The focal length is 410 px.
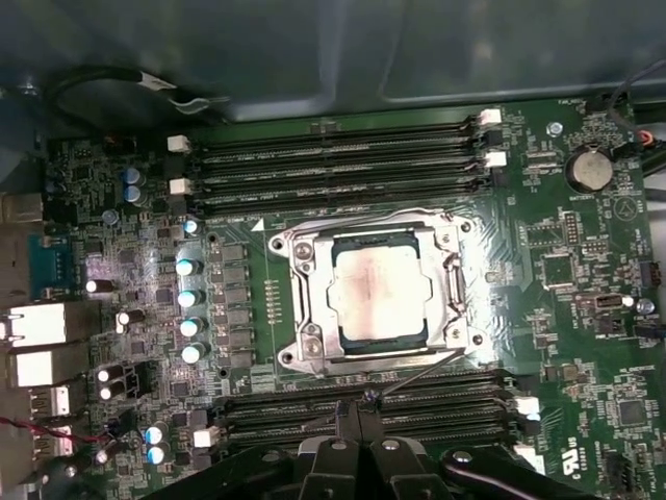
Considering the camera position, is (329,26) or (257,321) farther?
(257,321)

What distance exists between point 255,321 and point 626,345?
18.9 centimetres

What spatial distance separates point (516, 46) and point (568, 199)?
8.8cm

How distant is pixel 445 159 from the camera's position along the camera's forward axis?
0.688 feet

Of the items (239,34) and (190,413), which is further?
(190,413)

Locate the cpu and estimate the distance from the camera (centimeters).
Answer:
(375,290), 19.9 centimeters

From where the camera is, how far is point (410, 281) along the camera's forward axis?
0.20 m

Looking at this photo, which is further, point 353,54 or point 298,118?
point 298,118

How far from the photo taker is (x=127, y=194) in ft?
0.65

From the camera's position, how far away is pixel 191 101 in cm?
18.4

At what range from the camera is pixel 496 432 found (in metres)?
0.20

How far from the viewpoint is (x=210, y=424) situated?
18.7 centimetres

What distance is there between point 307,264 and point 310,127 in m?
0.07

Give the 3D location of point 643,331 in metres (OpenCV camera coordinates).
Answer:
(0.156, 0.038, 0.204)

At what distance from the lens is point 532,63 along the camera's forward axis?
178 mm

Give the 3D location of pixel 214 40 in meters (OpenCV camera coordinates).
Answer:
(-0.042, -0.077, 0.146)

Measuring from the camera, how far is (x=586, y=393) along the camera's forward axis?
0.678 ft

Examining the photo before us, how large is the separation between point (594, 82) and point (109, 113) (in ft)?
0.77
